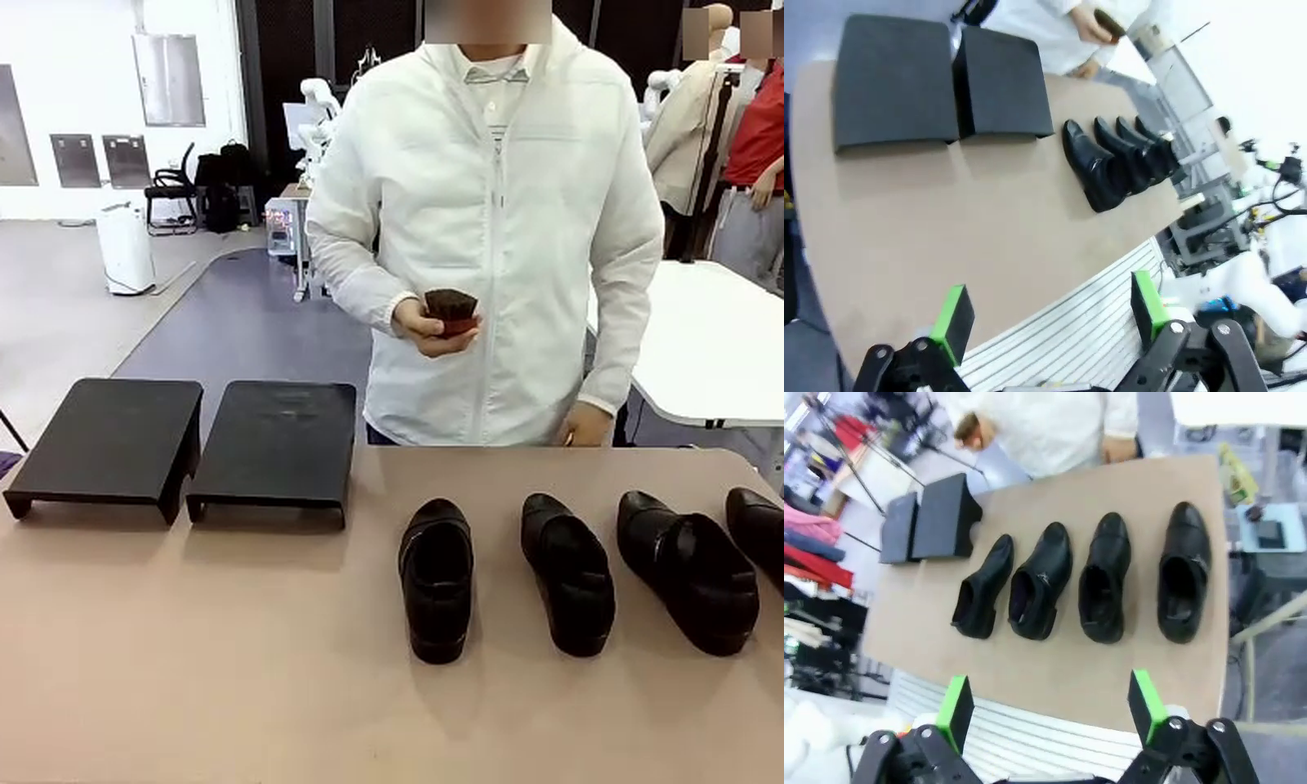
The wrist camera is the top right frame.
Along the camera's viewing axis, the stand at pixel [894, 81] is 16.6 in out.
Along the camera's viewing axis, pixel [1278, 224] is 84.8 in out.
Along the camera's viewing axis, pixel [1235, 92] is 110.8 in out.
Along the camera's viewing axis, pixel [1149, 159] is 36.5 in out.
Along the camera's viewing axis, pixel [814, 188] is 14.3 in out.
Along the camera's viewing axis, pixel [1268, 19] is 86.1 in out.
